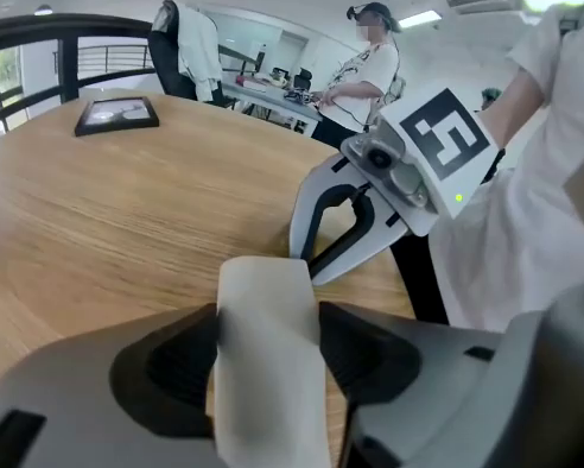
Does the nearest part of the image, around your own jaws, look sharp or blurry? Rather blurry
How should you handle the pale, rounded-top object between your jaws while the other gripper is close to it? Hold it steady and avoid bumping the other gripper.
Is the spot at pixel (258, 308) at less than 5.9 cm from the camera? no
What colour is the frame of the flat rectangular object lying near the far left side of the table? Black
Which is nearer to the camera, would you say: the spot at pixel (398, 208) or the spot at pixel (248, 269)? spot at pixel (248, 269)
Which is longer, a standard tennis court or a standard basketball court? A basketball court is longer than a tennis court.
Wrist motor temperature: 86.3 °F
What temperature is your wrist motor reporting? Your wrist motor is reporting 86.3 °F.
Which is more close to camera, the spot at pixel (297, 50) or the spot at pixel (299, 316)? spot at pixel (299, 316)
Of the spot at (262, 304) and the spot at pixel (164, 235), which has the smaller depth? spot at (262, 304)
